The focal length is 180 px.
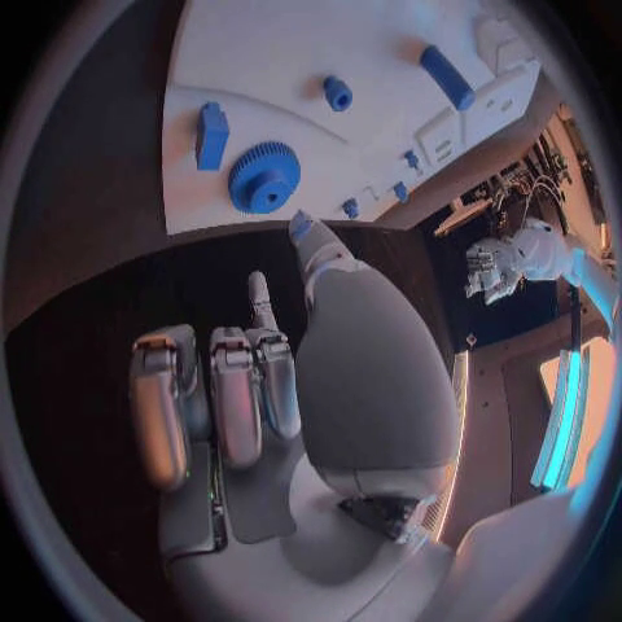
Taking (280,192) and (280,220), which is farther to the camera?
(280,220)

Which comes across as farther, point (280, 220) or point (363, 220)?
point (363, 220)

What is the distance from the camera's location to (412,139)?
0.14 m

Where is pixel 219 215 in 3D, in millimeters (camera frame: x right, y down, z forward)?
(-84, -74, 148)

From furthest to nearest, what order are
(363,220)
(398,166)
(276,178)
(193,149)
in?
1. (363,220)
2. (398,166)
3. (276,178)
4. (193,149)

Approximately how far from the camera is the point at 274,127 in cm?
9.3

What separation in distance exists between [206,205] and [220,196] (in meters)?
0.01

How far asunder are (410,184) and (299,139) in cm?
25.6

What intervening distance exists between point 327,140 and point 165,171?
12.5 cm

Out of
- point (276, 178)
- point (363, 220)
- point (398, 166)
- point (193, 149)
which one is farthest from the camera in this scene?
point (363, 220)

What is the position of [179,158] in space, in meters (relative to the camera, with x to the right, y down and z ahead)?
(-0.080, -0.077, 0.077)

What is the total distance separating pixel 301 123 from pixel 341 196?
0.430 feet

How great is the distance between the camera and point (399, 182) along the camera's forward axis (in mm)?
236

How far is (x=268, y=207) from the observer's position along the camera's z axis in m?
0.14

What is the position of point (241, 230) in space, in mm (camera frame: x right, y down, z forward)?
(-77, -77, 191)

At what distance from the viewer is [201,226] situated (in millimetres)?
147

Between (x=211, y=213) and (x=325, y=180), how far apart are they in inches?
4.84

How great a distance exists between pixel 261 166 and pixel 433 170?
1.017 feet

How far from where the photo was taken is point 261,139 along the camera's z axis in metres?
0.10

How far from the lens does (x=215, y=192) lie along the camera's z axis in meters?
0.12

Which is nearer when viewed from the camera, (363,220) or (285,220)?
(285,220)

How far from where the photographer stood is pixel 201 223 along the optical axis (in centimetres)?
14.3

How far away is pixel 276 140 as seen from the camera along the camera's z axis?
10.5 centimetres
